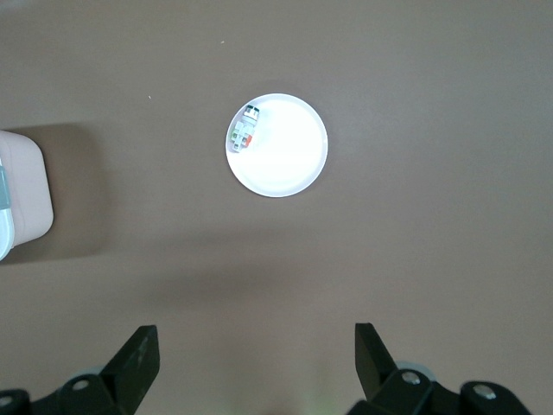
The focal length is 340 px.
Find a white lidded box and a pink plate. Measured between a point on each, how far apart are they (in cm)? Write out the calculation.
White lidded box: pixel (17, 194), depth: about 54.0 cm
Pink plate: pixel (284, 155), depth: about 62.0 cm
Difference in the image plane: about 44.3 cm
Depth difference = 62.0 - 54.0 = 8.0 cm
Straight-line distance = sqrt(difference in the image plane^2 + depth difference^2) = sqrt(44.3^2 + 8.0^2) = 45.0 cm
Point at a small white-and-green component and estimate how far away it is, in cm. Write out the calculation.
Position in the image: (245, 130)
Edges: (235, 150), (253, 105)
Apparent size = sqrt((253 - 235)^2 + (150 - 105)^2) = 48 px
Actual size: about 8.4 cm
Depth = focal length * actual size / apparent size = 340 * 8.4 / 48 = 59.5 cm
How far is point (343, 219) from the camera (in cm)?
63.1
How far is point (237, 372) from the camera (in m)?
0.671
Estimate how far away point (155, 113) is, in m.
0.619
